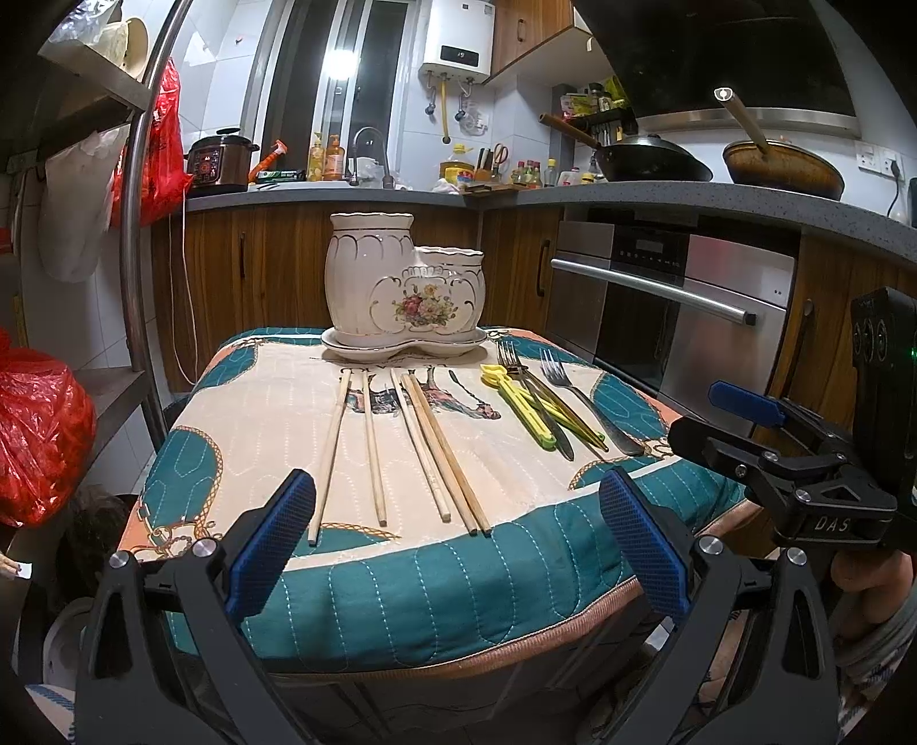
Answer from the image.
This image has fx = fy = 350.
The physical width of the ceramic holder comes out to 0.169 m.
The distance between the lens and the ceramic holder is 0.338 m.
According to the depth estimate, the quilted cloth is 0.133 m from the camera.
